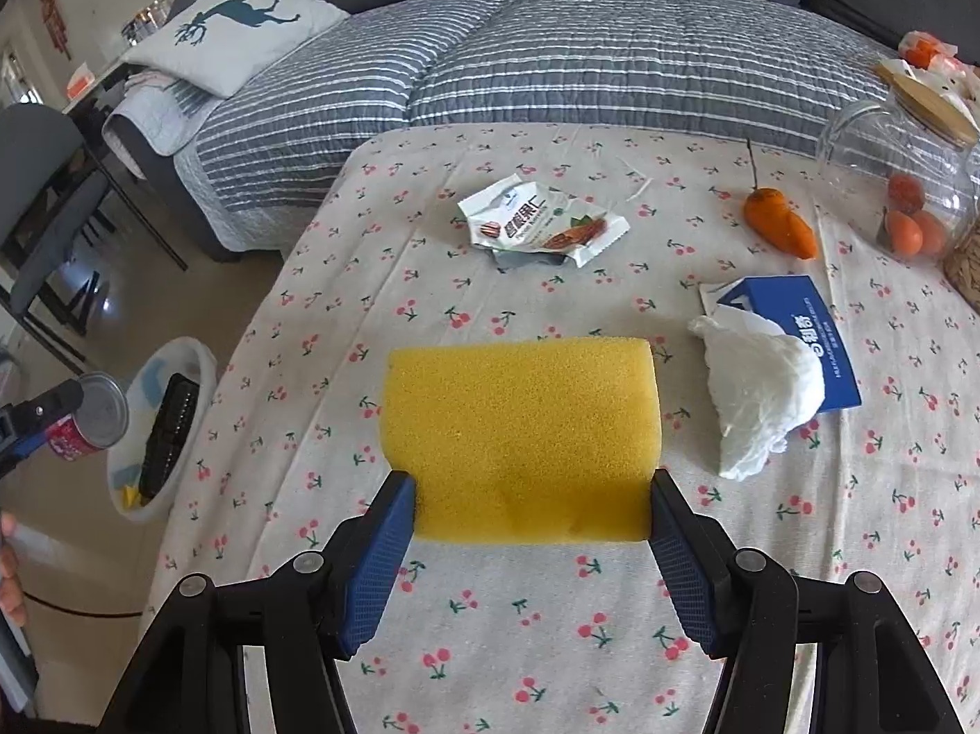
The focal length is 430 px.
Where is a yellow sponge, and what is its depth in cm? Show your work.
Position in the image: (521, 436)
Endpoints: (381, 444), (661, 438)
Span in the image = √((661 − 381)² + (444 − 438)²) = 280 px
Real span ≈ 7.9 cm
Depth = focal length × real span ÷ span in the image = 430 × 7.9 ÷ 280 = 12.1 cm
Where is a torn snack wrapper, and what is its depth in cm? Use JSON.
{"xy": [545, 224], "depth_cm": 27.9}
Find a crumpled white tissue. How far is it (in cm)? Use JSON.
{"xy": [764, 394], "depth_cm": 16.4}
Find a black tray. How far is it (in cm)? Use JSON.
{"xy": [170, 429], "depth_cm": 26.0}
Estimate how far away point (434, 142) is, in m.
0.36
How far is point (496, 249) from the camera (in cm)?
27.1
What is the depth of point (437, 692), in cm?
15.6
